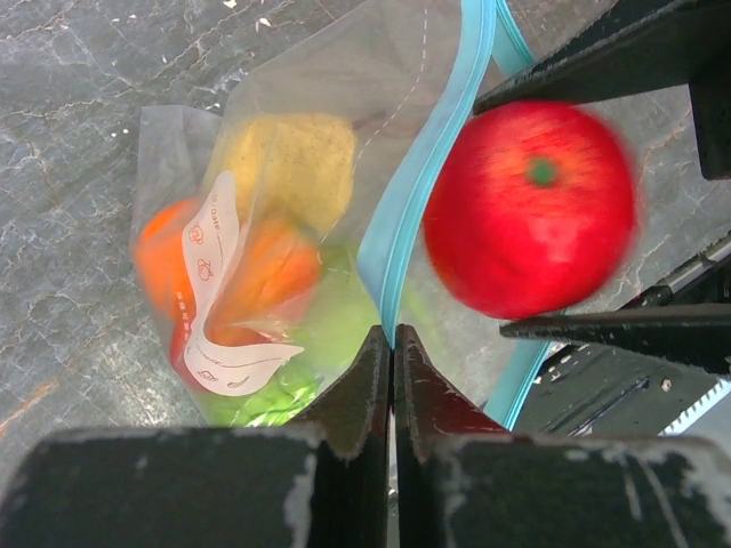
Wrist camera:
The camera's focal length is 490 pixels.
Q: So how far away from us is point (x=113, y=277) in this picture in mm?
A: approx. 321 millimetres
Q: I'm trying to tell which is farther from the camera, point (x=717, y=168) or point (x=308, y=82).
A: point (x=308, y=82)
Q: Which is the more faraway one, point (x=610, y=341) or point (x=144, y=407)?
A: point (x=144, y=407)
